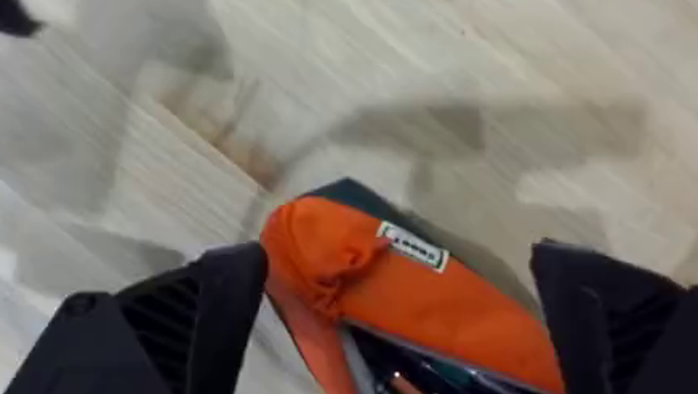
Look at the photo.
distance from camera to the spot at pixel column 669, row 68? Round it. Say it as you would aloud.
thirty-one centimetres
Say the depth of the spot at pixel column 260, row 26. Round it. Say it as you would aloud.
thirty-three centimetres
Compute the depth of the spot at pixel column 597, row 16 in camera coordinates. Round it. Say it as you would aloud.
thirty-one centimetres
If you stretched a string from the spot at pixel column 176, row 210 straight to the spot at pixel column 117, row 2, how long would it be? Round it. Say it as you would aloud.
twelve centimetres
Estimate the distance between the camera and the spot at pixel column 117, row 2. Round it. Say it as you would aloud.
thirty-three centimetres
